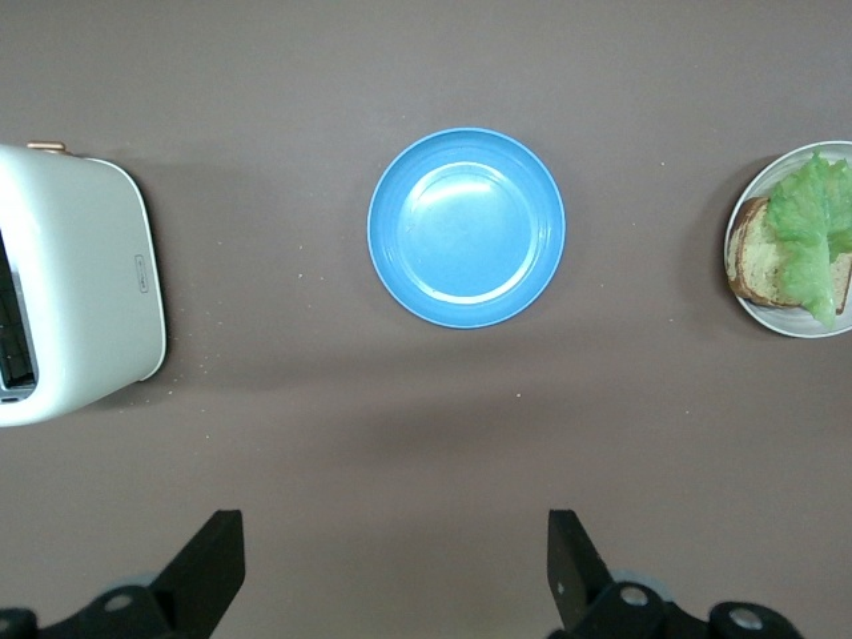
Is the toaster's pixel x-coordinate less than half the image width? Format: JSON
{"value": "yes"}
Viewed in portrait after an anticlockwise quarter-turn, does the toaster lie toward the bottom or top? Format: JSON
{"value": "bottom"}
